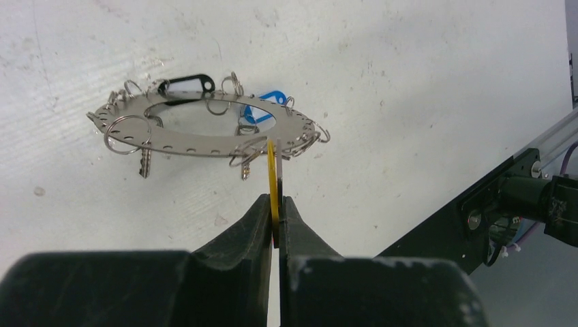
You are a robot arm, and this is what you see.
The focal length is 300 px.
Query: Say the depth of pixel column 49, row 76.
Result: 8.5 in
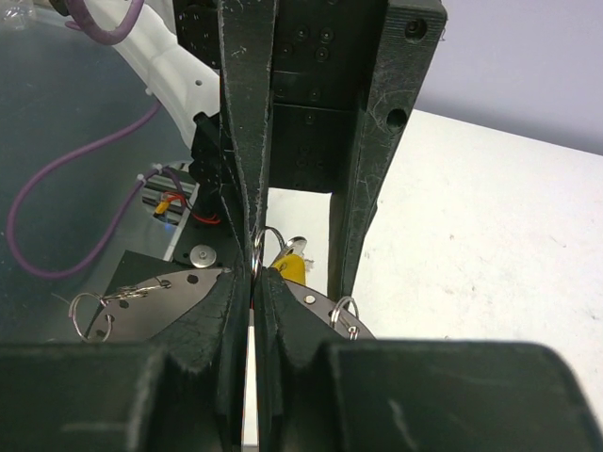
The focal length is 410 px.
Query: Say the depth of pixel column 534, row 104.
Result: 25.6 in
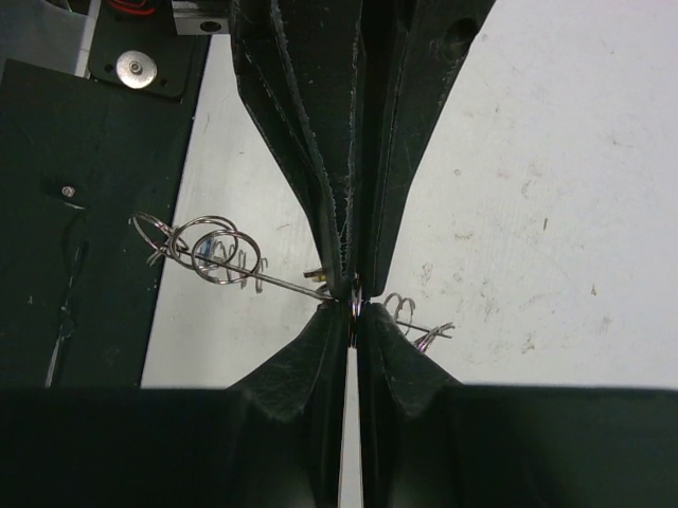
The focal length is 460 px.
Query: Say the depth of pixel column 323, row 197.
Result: 4.8 in
